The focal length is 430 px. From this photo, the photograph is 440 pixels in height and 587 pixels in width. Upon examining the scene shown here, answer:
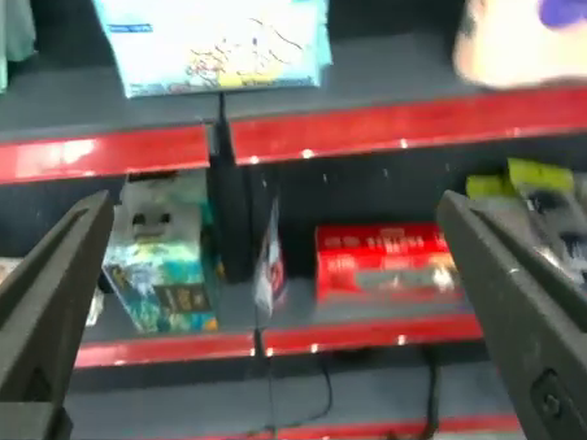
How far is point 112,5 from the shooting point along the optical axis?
1.194 ft

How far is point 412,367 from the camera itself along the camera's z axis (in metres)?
1.063

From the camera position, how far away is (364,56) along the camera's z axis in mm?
477

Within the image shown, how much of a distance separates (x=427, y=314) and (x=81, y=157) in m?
0.577

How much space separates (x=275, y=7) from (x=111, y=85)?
0.660 feet

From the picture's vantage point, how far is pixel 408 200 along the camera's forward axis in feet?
2.930

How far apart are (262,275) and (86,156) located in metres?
0.317

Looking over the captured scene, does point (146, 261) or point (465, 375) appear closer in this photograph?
point (146, 261)

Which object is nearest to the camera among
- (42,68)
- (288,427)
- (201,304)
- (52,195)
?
(42,68)

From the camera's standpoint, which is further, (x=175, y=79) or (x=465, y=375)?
(x=465, y=375)

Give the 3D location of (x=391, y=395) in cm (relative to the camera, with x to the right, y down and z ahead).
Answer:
(22.7, 41.1, 102.5)

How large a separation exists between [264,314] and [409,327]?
24.0cm

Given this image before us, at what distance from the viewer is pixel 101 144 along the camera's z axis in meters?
0.390

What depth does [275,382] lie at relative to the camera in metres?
1.036

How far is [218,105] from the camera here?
1.374 feet

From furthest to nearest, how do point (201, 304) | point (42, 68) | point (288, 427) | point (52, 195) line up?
point (288, 427), point (52, 195), point (201, 304), point (42, 68)

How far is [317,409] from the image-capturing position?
3.295 ft

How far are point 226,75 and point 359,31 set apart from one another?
199 millimetres

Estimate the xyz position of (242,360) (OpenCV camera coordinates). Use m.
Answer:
(-0.131, 0.355, 1.065)

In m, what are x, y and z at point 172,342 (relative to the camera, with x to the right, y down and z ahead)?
(-0.198, 0.200, 0.676)

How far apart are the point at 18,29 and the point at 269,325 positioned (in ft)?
1.794

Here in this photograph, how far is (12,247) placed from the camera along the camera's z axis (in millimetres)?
813
